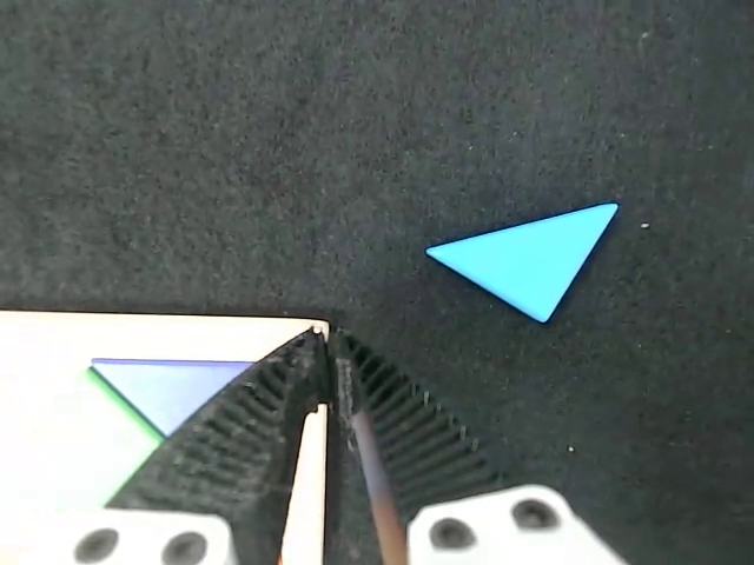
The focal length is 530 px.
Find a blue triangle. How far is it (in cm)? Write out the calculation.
Position in the image: (527, 264)
Edge pixels: (521, 225), (545, 320)
Size in the image = sqrt((545 - 521)^2 + (320 - 225)^2) = 98 px
Physical size ≈ 2.5 cm
Depth = focal length * physical size / size in the image = 530 * 2.5 / 98 = 13.5 cm
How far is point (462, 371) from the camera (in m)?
0.144
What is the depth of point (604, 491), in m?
0.148
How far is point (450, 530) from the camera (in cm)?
7.5
